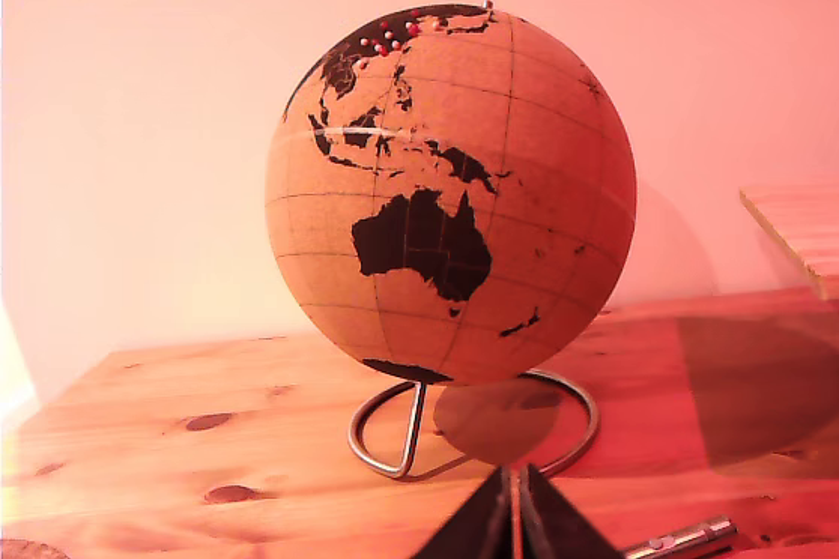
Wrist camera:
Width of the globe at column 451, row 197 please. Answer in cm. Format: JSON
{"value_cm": 22.5}
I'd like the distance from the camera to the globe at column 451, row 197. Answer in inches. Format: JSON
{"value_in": 14.5}
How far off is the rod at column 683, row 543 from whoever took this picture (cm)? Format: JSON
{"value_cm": 37.7}
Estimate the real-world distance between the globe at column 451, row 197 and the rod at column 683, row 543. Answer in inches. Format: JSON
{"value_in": 9.0}
